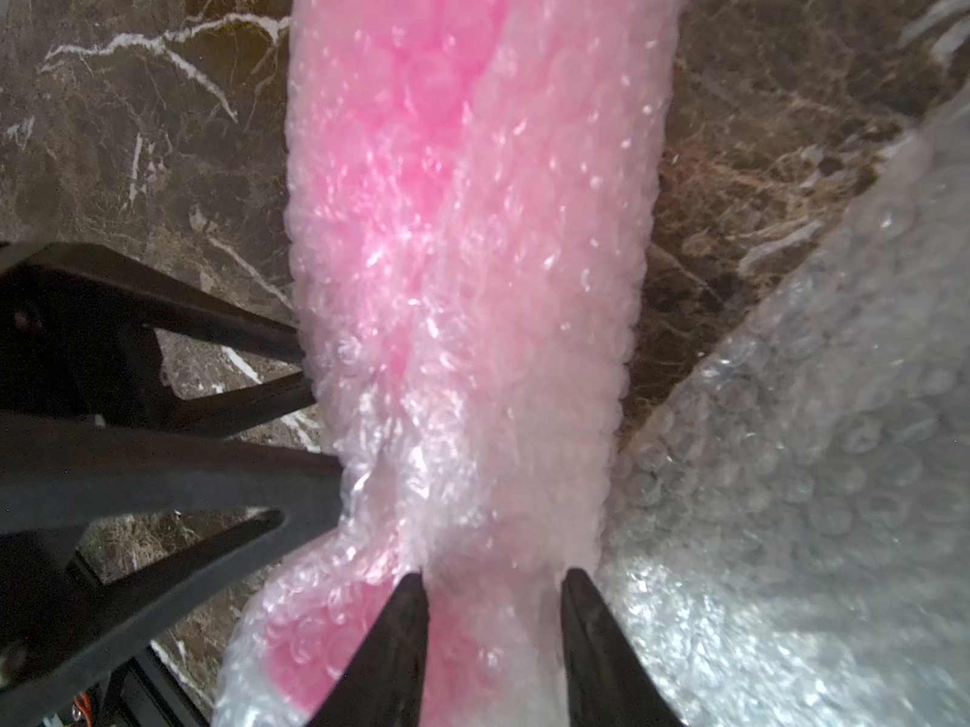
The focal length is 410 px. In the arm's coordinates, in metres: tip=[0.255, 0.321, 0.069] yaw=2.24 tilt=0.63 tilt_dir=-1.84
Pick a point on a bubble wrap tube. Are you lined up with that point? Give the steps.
Bubble wrap tube: pixel (399, 134)
Going straight down, the gripper lands at: (557, 517)
Offset right in the picture ~ -0.011 m
Offset up in the picture ~ 0.092 m
Picture right, in the arm's axes = (cos(yaw), sin(yaw)) = (cos(2.24), sin(2.24)) = (-0.620, 0.784)
Picture up, in the arm's axes = (-sin(yaw), cos(yaw)) = (-0.784, -0.620)
Move = offset right * picture right + offset up * picture up = -0.011 * (-0.620, 0.784) + 0.092 * (-0.784, -0.620) = (-0.065, -0.066) m
New position = tip + move = (0.255, 0.321) + (-0.065, -0.066) = (0.190, 0.255) m
Distance to move = sqrt((-0.065)**2 + (-0.066)**2) = 0.093 m
Lined up (within 0.02 m)? 0.093 >= 0.02, so no
